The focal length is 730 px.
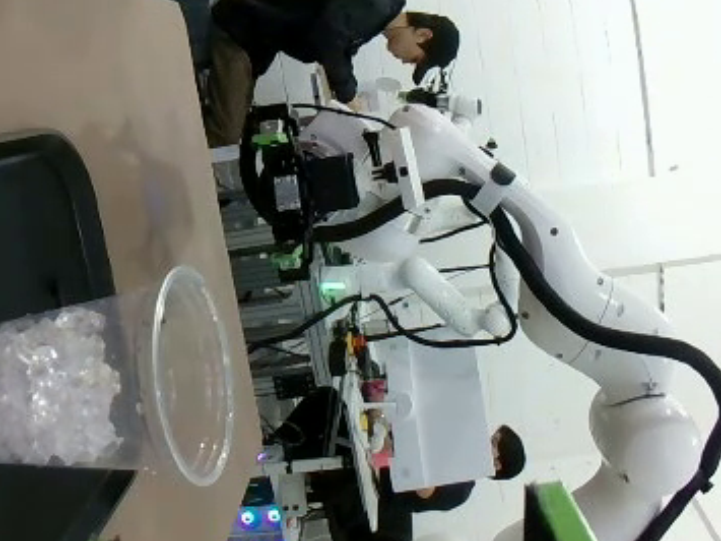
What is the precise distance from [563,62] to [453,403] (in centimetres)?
220.0

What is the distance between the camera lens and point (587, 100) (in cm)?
390.5

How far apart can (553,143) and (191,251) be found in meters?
3.51

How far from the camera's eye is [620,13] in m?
3.77

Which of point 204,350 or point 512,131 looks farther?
point 512,131

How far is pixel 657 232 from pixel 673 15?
126.1 centimetres

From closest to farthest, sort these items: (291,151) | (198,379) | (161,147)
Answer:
(198,379) < (291,151) < (161,147)

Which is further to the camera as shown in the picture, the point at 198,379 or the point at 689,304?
the point at 689,304

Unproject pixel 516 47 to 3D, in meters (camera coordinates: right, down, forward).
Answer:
(0.867, -1.235, 3.869)

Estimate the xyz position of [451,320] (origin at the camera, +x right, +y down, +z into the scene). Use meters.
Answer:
(0.323, 0.172, 2.556)

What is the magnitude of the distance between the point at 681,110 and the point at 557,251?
3594mm

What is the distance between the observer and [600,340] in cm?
74.4

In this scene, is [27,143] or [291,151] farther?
[291,151]

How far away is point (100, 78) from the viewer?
58.5 centimetres

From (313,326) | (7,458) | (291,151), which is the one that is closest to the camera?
(7,458)

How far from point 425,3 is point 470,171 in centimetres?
335.5

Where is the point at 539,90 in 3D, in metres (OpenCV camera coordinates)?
(0.996, -1.008, 3.921)

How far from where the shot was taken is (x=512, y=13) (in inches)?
150.53

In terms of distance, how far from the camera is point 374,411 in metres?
2.81

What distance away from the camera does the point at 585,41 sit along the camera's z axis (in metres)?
3.83

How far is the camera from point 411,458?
260.2 centimetres

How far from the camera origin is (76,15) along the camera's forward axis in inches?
21.32

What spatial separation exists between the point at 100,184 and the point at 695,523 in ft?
12.50
